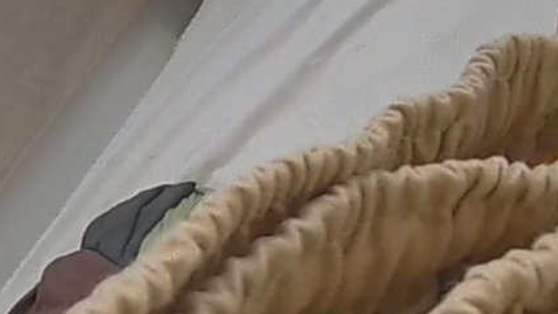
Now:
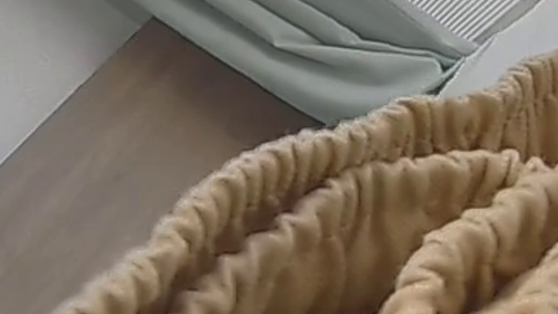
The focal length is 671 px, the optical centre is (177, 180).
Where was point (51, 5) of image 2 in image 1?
out of view
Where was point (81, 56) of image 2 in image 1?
out of view
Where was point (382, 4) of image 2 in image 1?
out of view
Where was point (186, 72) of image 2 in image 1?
out of view
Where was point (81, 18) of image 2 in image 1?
out of view
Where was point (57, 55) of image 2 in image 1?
out of view
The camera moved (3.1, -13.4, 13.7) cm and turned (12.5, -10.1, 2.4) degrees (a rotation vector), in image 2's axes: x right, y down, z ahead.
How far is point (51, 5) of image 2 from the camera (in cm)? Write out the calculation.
Match in image 1: out of view, so can't triangulate
Depth by eye: about 130.9 cm
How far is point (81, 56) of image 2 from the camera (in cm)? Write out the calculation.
Match in image 1: out of view, so can't triangulate
Depth by eye: about 128.2 cm
